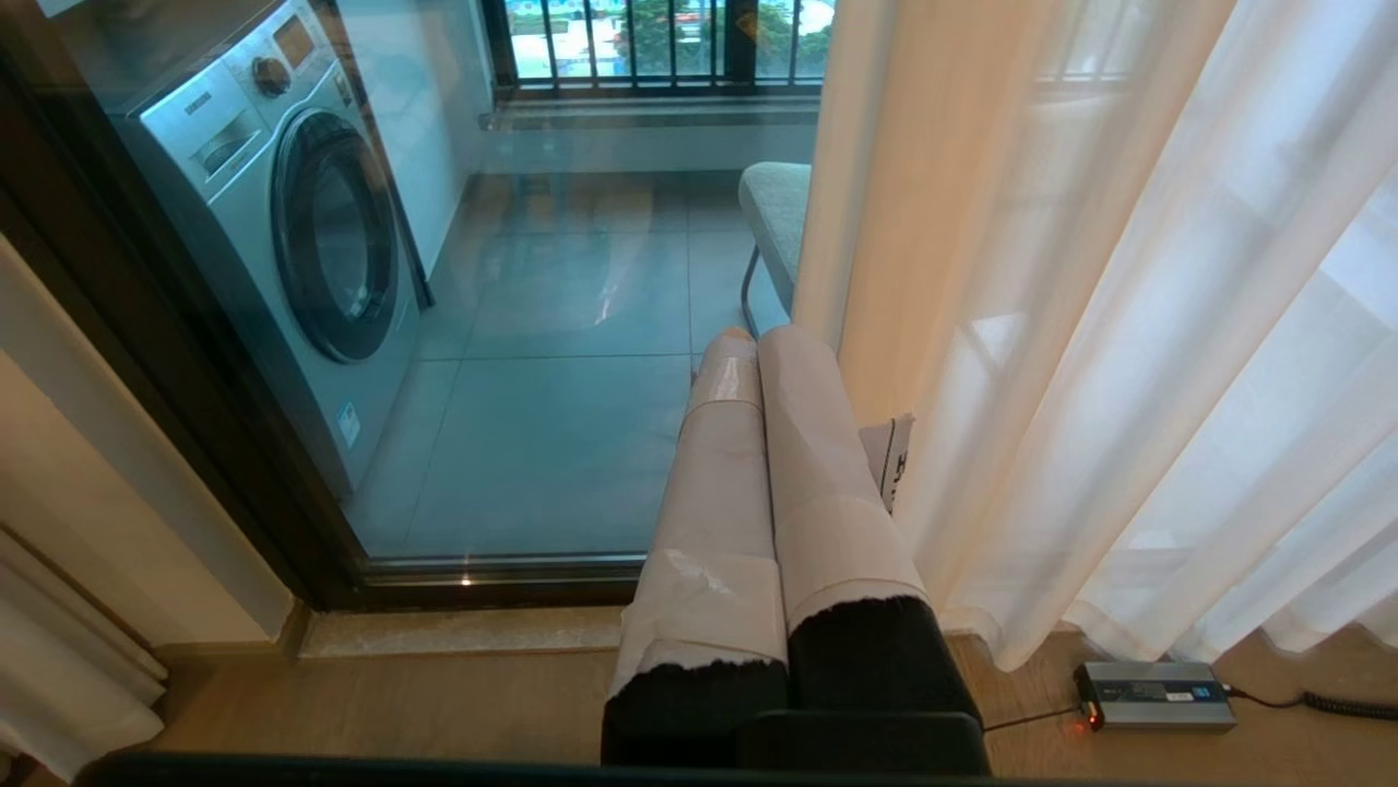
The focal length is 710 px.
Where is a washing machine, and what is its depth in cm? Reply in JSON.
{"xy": [295, 220], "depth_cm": 78.4}
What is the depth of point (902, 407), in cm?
71.8
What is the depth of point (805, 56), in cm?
64.8
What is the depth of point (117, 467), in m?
0.88
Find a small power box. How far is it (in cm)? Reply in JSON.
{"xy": [1157, 694], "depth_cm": 118.5}
